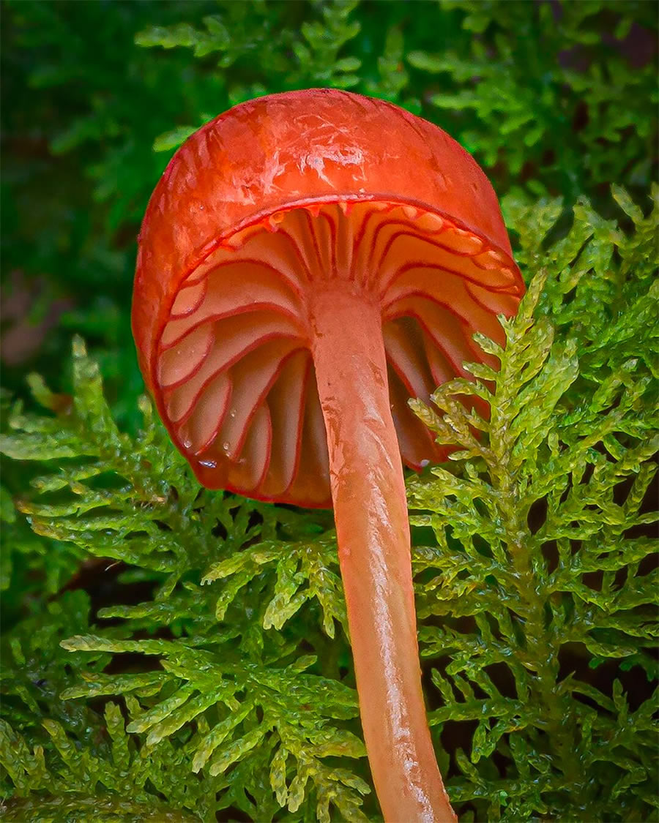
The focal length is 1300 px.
The depth of the mushroom cap @ x=294, y=243 is 6 cm.
A string stretched from pixel x=209, y=162 to pixel x=272, y=437 would measure 2 cm.
The range from the camera to pixel x=209, y=162 is 5 cm.
Pixel x=285, y=279 lies at roughly 6 cm from the camera.
